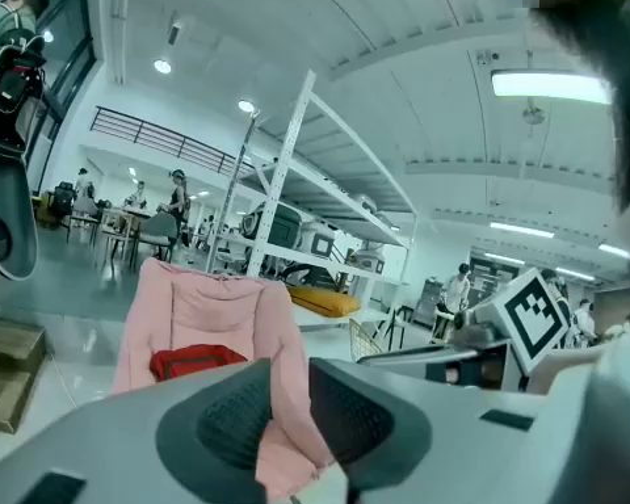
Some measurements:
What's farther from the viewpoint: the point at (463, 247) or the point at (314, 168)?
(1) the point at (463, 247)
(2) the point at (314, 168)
1

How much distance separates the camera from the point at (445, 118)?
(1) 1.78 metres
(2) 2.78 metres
1

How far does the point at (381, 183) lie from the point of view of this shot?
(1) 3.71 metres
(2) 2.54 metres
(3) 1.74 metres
3

